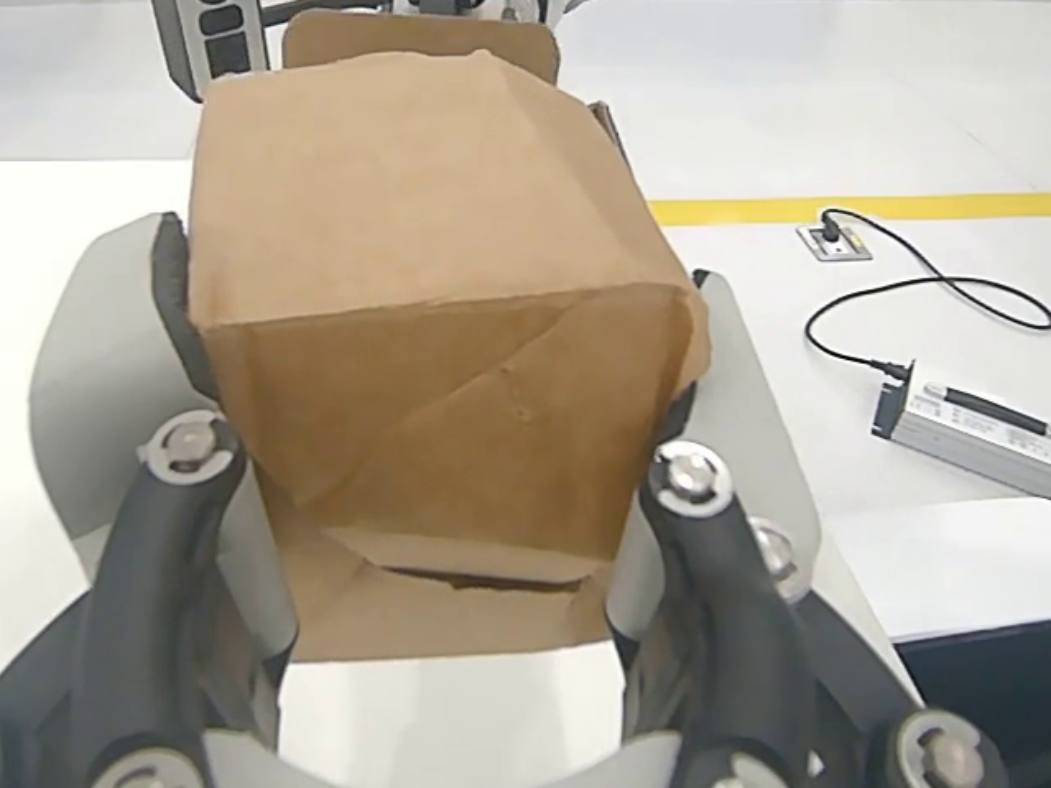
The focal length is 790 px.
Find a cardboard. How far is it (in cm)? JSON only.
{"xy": [451, 319], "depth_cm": 9.8}
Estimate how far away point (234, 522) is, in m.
0.087
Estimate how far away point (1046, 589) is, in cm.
62.1
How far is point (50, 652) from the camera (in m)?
0.079
